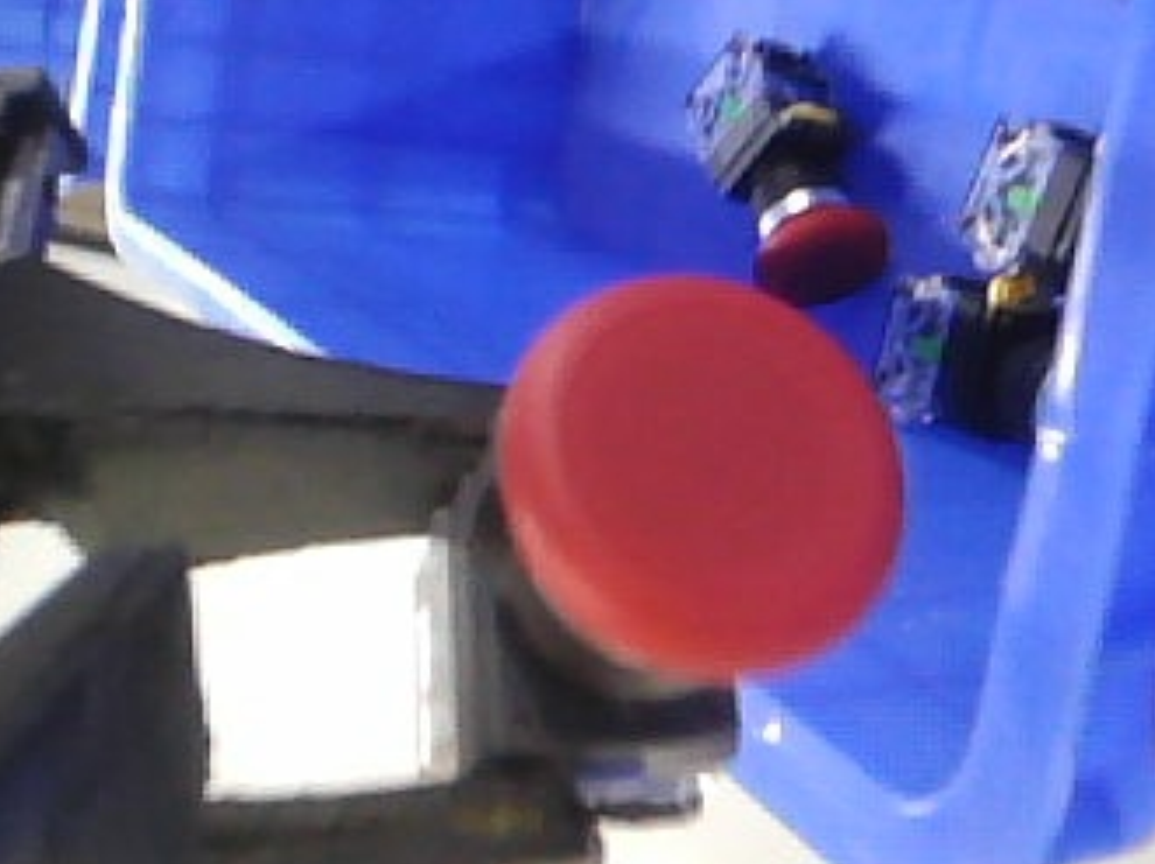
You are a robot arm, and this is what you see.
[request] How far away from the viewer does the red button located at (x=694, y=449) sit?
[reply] About 16.0 cm.
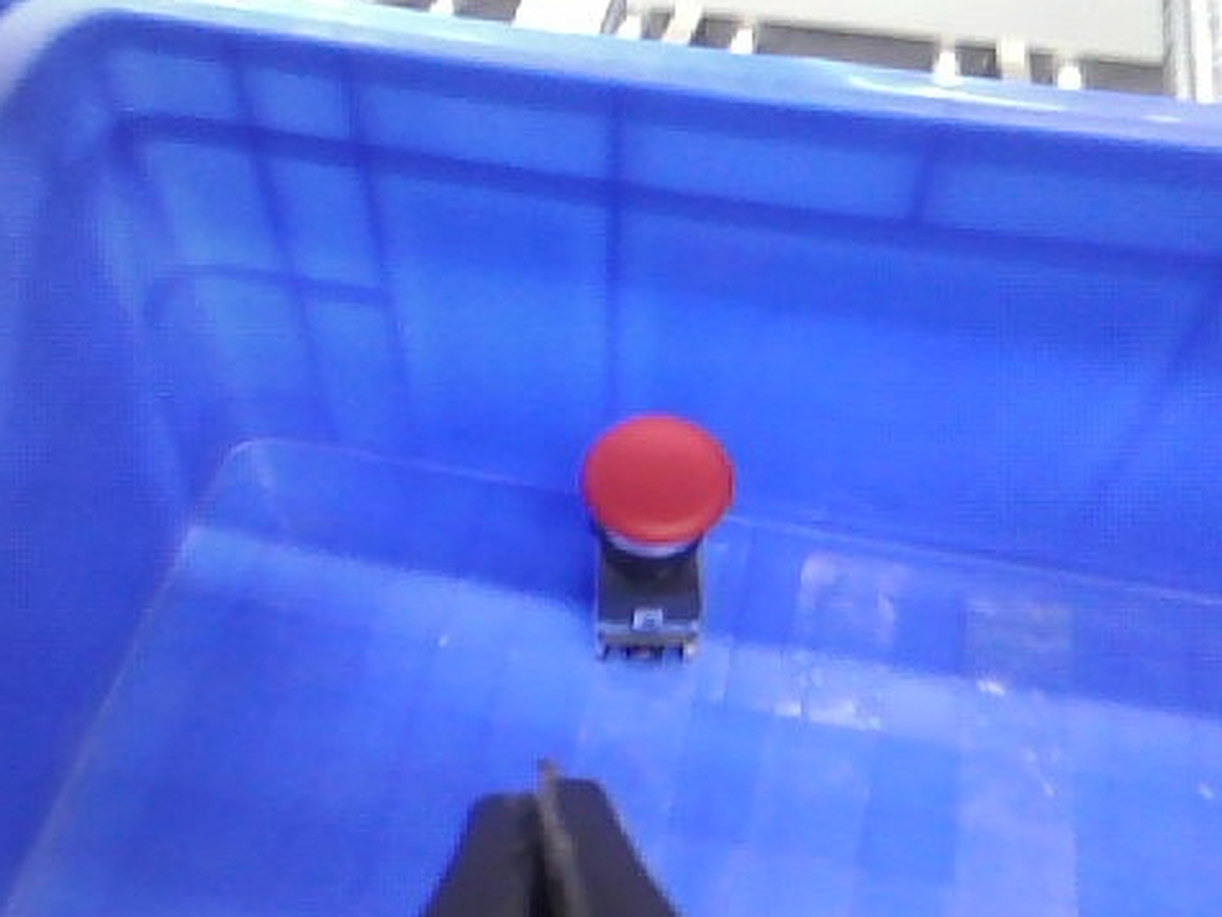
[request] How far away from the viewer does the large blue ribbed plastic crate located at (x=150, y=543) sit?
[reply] About 39.0 cm.
